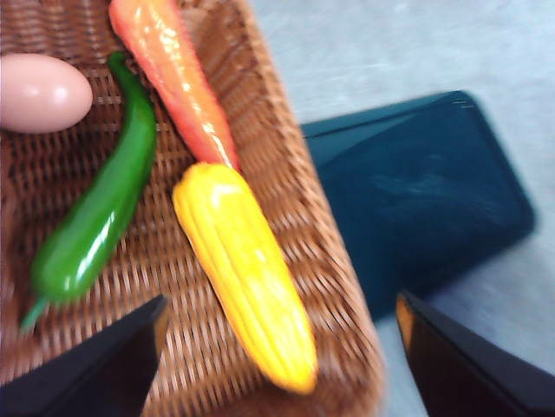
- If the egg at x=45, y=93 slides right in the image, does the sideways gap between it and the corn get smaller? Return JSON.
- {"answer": "yes"}
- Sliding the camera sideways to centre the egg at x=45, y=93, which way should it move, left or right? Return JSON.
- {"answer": "left"}
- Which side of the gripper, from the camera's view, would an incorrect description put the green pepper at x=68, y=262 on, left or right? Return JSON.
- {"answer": "right"}
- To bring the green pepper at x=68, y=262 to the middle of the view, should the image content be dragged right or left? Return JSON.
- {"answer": "right"}
